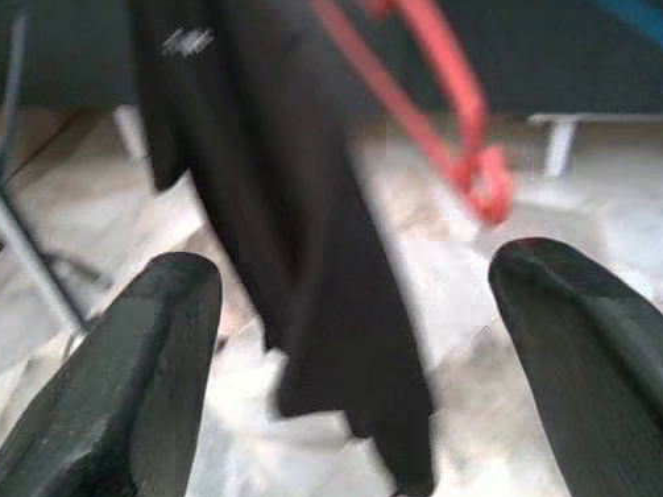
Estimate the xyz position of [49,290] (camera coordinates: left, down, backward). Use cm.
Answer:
(32.1, 4.8, -60.9)

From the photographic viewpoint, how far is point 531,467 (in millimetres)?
820

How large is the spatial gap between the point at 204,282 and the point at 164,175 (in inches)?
19.86

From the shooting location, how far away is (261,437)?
2.872 feet

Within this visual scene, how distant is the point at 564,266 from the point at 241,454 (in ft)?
2.805

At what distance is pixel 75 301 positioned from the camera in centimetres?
63.2

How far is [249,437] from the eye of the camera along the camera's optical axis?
876 mm

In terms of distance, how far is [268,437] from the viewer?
2.870ft

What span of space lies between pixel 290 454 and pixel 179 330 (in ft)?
2.758

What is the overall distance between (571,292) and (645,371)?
17 mm

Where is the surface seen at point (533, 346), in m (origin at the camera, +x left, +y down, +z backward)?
(-0.032, 0.016, -0.087)

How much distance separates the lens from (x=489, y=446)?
2.775ft

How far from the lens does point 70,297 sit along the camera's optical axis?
62.5 cm

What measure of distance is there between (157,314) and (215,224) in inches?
20.98

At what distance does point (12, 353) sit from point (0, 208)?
588mm

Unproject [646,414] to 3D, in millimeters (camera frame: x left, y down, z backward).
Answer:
(-36, 19, -61)

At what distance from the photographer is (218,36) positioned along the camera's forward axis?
0.336 metres

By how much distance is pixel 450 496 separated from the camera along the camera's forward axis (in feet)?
2.615
